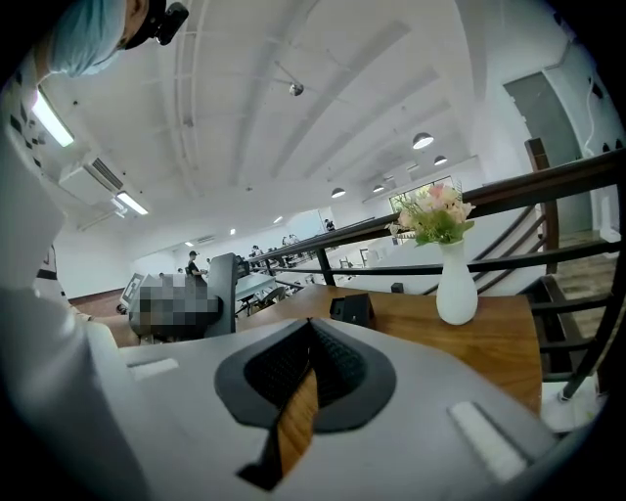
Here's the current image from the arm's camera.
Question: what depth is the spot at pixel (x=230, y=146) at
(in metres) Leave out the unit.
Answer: 3.07

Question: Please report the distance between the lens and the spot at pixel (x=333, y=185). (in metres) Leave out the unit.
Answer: 6.10

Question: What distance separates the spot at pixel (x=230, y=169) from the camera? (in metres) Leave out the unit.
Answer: 3.95

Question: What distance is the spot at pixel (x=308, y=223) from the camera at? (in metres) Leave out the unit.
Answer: 5.94

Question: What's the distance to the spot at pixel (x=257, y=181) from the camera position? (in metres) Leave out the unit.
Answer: 5.09

